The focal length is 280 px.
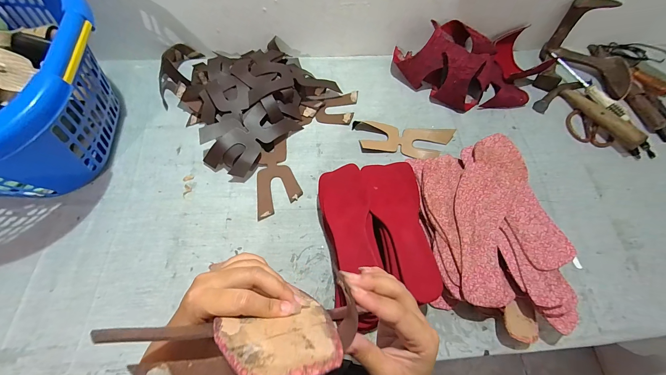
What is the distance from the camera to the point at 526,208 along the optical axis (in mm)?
470

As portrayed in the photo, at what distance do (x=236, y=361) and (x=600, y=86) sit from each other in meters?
0.918

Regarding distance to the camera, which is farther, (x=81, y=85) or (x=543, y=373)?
(x=543, y=373)

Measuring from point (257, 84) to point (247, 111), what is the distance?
0.068 metres

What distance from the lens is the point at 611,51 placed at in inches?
29.30

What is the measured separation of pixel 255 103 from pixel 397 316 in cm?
50.2

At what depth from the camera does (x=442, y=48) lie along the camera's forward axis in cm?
61.5

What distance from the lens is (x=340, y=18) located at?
0.627 metres

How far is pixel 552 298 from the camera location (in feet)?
1.349

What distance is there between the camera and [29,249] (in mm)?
485

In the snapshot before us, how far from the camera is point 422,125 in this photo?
64.1cm

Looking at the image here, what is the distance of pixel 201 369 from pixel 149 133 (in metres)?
0.591

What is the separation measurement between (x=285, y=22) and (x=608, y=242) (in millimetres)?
785

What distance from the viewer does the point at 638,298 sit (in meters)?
0.488

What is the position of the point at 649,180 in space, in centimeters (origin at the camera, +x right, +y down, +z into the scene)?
(65.8, -1.5, 59.0)

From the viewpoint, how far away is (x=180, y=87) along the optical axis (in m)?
0.599

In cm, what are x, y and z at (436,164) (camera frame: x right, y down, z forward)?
(19.3, -4.4, 52.8)

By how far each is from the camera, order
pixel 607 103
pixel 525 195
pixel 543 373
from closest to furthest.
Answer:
1. pixel 525 195
2. pixel 607 103
3. pixel 543 373

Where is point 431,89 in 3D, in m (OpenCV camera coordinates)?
(0.235, -0.234, 0.679)

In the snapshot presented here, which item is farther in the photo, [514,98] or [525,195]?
[514,98]

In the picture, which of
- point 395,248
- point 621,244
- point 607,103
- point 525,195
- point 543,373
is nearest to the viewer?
point 395,248

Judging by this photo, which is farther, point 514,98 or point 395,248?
point 514,98

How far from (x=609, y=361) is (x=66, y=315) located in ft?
5.221
